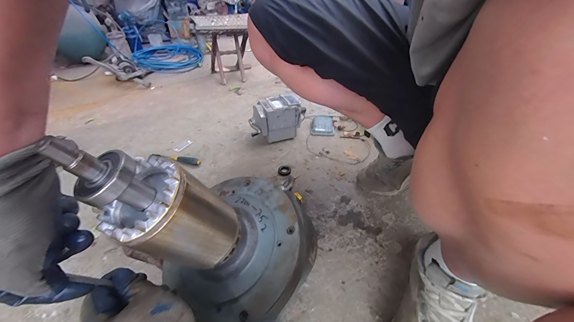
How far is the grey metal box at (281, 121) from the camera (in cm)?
86.9
